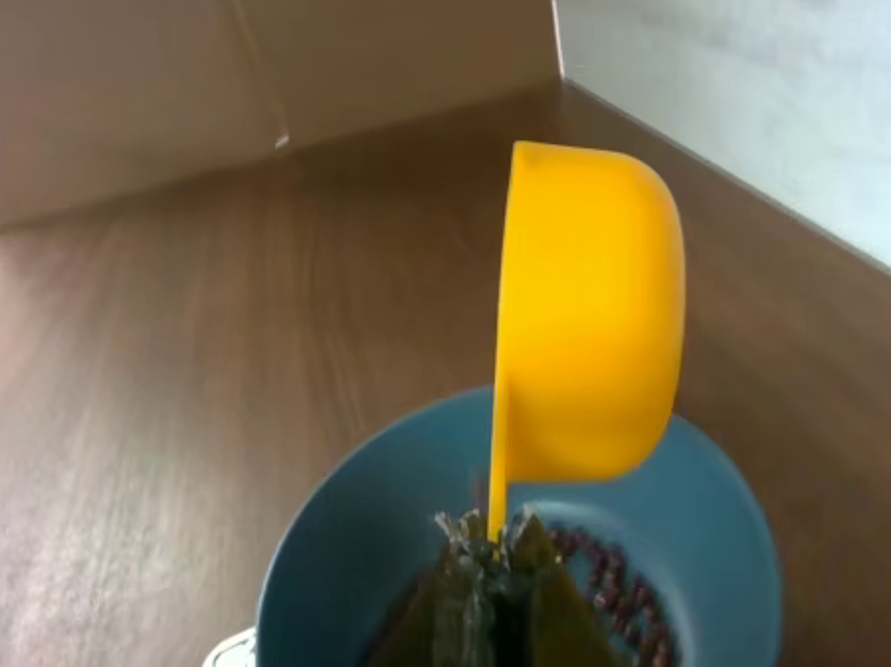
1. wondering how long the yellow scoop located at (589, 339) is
Roughly 0.056 m at its longest.
